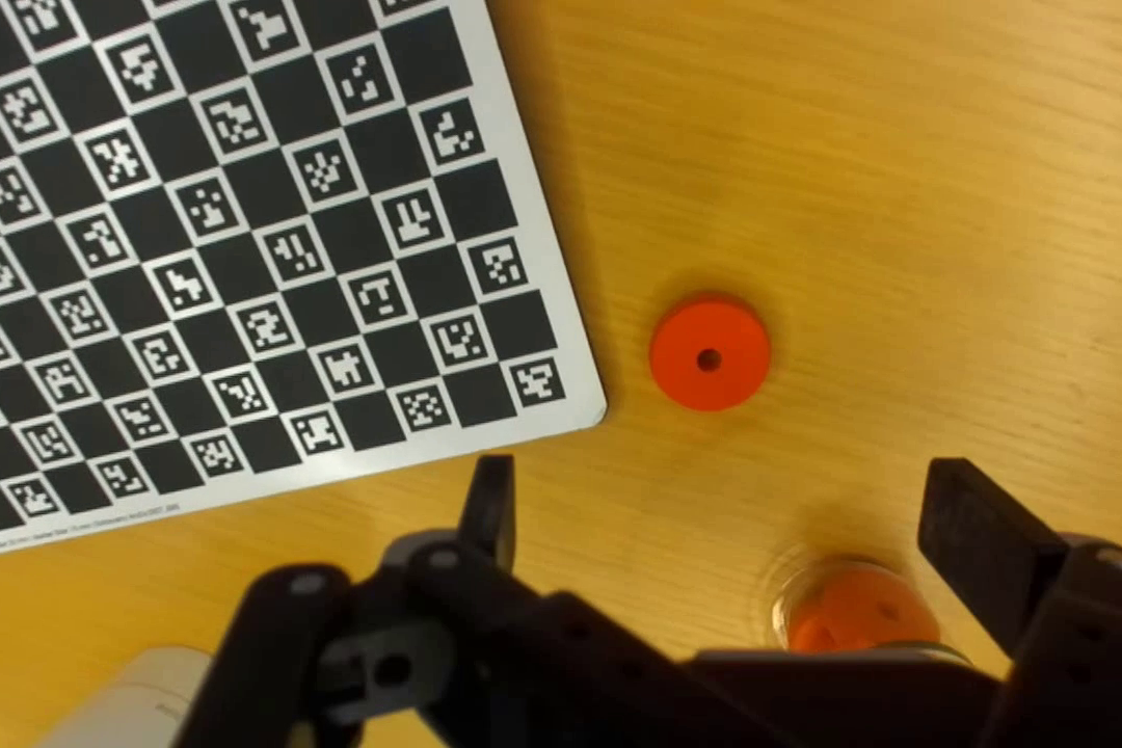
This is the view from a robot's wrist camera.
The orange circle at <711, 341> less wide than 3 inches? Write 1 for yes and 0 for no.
1
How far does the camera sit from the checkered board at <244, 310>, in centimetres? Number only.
24.5
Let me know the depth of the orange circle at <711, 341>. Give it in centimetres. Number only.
23.4
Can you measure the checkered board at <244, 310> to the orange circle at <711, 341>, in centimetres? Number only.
14.9
